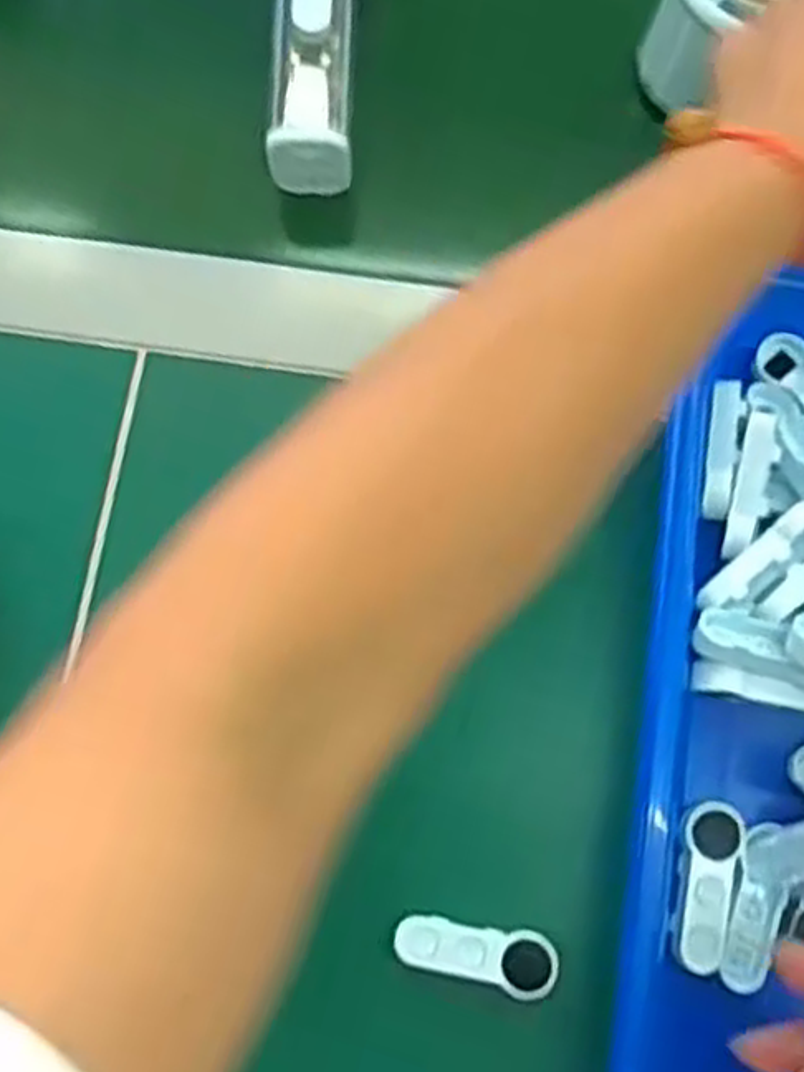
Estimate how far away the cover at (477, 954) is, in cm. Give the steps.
Endpoints: (395, 927), (558, 976)
True size ≈ 5.4 cm
Size in the image = sqrt((558 - 395)^2 + (976 - 927)^2) = 170 px
Focal length ≈ 1130 px
Distance from the camera = focal length * true size / size in the image = 1130 * 5.4 / 170 = 35.9 cm
